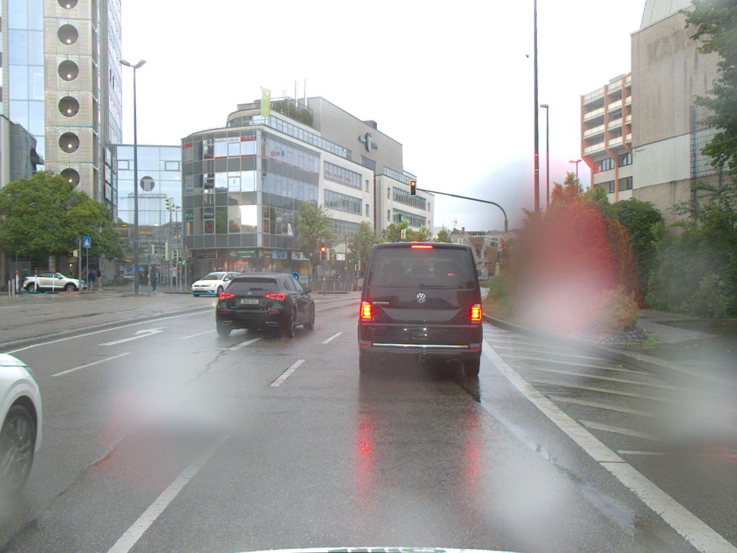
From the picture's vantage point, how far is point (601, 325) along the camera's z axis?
628 inches

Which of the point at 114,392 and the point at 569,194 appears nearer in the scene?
the point at 114,392

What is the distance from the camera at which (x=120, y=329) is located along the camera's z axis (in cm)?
1872

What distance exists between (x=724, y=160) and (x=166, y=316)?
58.4ft

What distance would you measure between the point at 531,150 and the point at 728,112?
10858 millimetres

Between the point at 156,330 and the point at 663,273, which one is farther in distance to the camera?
the point at 663,273

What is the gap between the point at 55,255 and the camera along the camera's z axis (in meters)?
69.7

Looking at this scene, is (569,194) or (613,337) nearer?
(613,337)

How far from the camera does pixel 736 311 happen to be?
22.4 metres

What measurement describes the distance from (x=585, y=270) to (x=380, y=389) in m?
9.23

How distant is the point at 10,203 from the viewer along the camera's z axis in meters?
68.2

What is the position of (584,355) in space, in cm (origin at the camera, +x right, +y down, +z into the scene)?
(418, 145, 1453)

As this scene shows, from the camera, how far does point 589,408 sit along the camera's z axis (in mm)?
8690

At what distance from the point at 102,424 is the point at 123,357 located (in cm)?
569

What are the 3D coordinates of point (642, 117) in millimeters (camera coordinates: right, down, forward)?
(11482, -6354, 31488)

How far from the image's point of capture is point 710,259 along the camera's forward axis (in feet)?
77.5

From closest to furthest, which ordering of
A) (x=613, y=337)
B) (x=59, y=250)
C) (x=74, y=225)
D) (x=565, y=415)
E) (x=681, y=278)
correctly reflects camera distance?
(x=565, y=415), (x=613, y=337), (x=681, y=278), (x=59, y=250), (x=74, y=225)

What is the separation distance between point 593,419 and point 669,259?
1833cm

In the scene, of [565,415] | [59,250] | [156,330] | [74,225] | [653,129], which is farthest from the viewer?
[74,225]

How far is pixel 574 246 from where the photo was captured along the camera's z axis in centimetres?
1827

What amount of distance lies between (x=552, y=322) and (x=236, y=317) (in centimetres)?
815

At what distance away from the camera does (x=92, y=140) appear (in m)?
75.9

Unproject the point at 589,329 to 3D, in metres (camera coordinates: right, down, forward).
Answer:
(4.82, 1.10, 16.39)
